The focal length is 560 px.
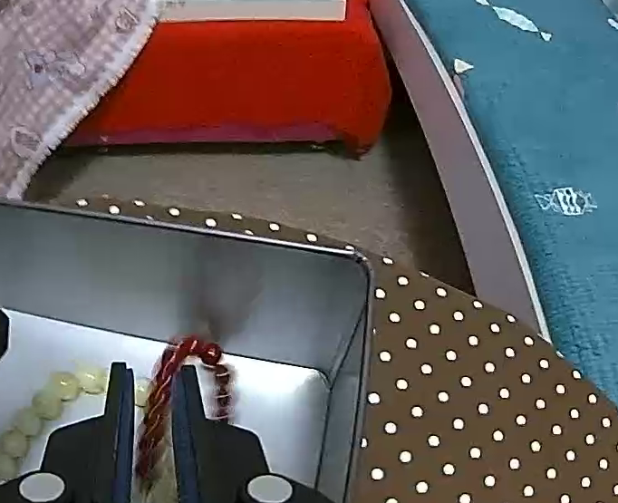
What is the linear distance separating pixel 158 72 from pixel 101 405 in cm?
98.2

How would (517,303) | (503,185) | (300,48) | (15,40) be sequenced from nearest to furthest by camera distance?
(517,303) < (503,185) < (15,40) < (300,48)

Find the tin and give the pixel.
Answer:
(357, 305)

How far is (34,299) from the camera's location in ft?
0.581

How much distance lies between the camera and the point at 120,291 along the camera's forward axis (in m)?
0.166

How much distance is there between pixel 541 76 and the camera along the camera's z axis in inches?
34.25

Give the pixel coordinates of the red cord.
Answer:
[153,414]

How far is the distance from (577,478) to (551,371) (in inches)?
1.76

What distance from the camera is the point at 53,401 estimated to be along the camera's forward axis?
0.168 meters

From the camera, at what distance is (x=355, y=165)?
130.5cm

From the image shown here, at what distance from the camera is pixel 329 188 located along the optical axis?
125.0 centimetres

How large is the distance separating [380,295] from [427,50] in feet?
2.726

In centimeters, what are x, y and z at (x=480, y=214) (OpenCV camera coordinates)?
(24.9, -5.0, 77.5)

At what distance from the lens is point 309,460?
0.174 meters

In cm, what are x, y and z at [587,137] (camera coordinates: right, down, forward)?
(44.6, -16.7, 78.5)

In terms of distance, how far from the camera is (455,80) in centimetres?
86.2

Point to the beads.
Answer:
[49,401]

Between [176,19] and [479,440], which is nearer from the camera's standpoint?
[479,440]

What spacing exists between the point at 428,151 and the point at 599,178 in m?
0.666

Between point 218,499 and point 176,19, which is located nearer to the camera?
point 218,499
